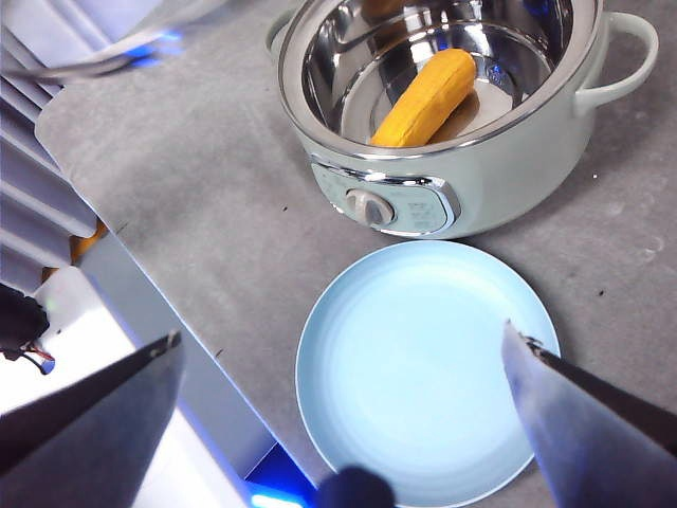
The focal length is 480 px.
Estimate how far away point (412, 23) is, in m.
0.441
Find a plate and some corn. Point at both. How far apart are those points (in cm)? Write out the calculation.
Plate: at (423, 366), depth: about 37.5 cm
Corn: at (425, 98), depth: about 38.3 cm
Offset across the image: about 21.3 cm
Depth offset = 38.3 - 37.5 = 0.8 cm
Distance = sqrt(offset across the image^2 + depth offset^2) = sqrt(21.3^2 + 0.8^2) = 21.3 cm
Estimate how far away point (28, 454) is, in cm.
7.2
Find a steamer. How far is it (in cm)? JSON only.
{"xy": [444, 118], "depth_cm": 40.4}
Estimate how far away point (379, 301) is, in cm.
41.1
